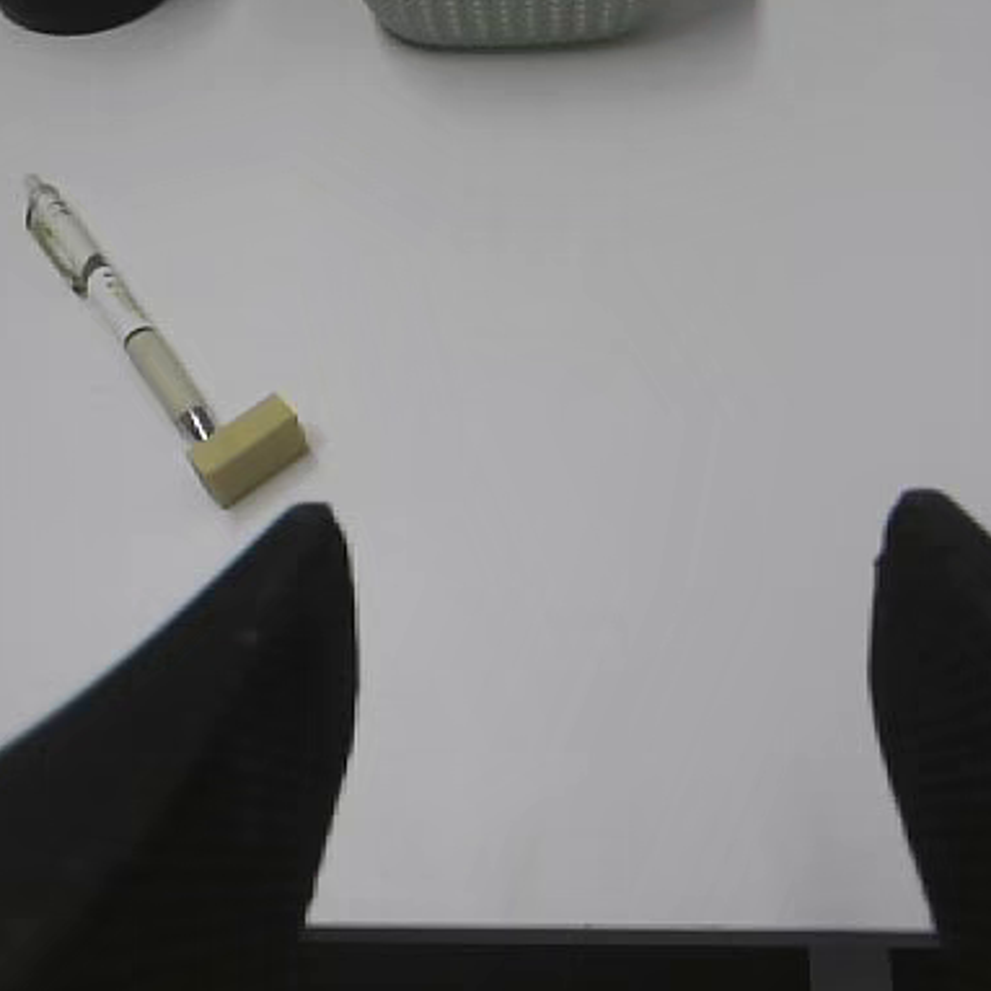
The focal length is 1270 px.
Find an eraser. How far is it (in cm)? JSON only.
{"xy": [247, 448], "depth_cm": 37.0}
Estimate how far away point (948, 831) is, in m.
0.101
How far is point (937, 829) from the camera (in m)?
0.104
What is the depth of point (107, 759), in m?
0.077
